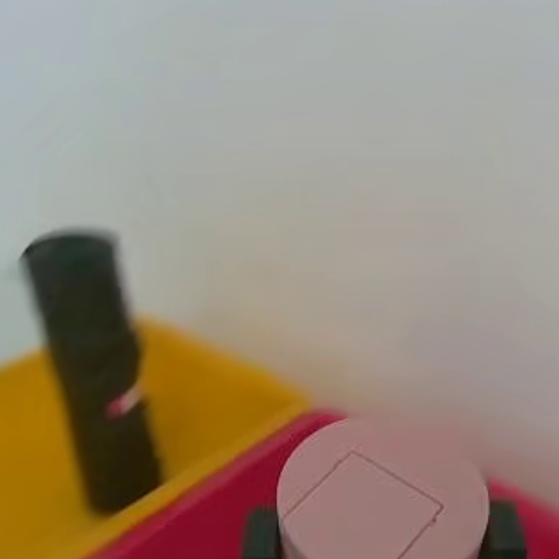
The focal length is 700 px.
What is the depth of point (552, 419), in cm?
38.5
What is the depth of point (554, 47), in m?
0.302
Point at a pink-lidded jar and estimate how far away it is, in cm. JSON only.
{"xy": [380, 506], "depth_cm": 15.9}
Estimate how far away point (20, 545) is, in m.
0.399
